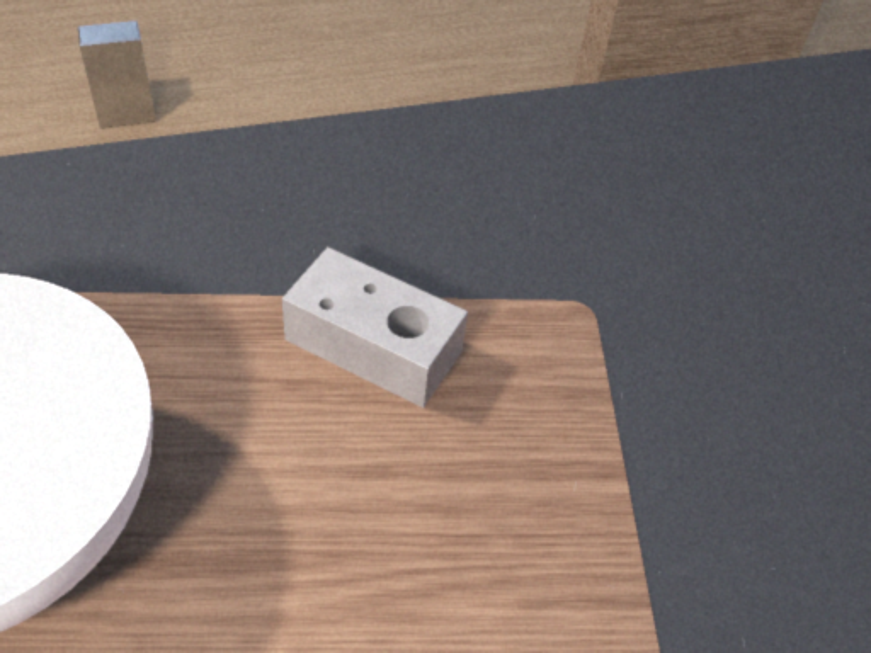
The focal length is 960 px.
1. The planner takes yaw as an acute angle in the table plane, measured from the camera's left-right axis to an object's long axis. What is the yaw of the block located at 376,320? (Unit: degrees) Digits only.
28
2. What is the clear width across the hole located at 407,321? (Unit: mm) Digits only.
25
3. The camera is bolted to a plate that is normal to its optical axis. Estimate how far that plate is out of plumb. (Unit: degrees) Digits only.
51
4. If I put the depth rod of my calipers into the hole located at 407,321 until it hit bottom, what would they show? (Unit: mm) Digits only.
26
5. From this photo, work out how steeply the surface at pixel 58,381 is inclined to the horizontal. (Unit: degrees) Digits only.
49
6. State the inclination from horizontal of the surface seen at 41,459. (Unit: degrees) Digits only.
0
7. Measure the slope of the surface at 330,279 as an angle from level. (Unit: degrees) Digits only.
0
